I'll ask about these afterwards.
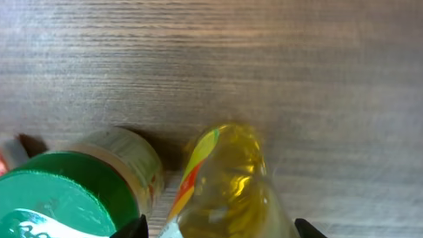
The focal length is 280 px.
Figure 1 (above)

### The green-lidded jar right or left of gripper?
left

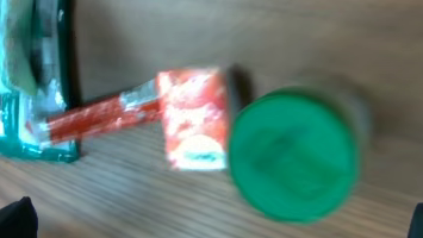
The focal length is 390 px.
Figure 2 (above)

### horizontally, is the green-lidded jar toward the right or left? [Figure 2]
right

